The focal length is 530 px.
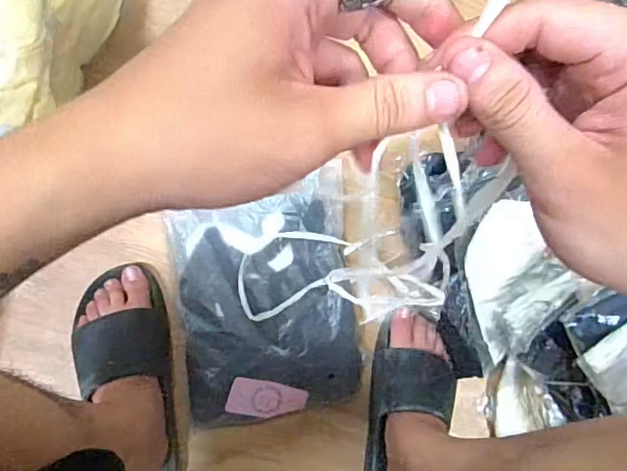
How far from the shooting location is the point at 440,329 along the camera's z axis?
692 millimetres

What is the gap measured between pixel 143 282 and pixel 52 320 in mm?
127

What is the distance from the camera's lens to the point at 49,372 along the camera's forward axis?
66.2 centimetres

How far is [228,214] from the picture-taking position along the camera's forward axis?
0.655 m

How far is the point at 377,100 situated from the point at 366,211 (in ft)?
1.771

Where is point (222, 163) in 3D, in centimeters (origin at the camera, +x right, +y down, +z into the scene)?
(-2.8, -2.2, 16.5)

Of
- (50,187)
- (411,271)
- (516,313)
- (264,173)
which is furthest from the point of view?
(411,271)

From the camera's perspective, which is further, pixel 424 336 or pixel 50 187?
pixel 424 336

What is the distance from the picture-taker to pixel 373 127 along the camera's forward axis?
0.600 ft

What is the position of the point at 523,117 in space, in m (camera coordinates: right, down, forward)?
(0.072, -0.041, 0.182)

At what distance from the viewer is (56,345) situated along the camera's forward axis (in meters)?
0.670

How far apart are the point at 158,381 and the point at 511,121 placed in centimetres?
55.2

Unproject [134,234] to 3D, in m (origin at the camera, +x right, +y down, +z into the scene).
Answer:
(-0.232, -0.002, 0.689)

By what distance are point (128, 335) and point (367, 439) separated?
334 mm

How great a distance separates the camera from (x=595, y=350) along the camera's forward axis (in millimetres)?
527

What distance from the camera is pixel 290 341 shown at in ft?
2.150

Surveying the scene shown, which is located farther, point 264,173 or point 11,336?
point 11,336

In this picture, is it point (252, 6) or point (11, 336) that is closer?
point (252, 6)

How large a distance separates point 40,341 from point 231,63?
2.049 ft

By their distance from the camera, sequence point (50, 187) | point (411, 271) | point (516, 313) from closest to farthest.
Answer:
1. point (50, 187)
2. point (516, 313)
3. point (411, 271)

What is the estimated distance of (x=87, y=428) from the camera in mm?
456

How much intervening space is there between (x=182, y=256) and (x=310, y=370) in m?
0.215

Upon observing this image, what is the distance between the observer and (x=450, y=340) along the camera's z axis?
2.233 feet
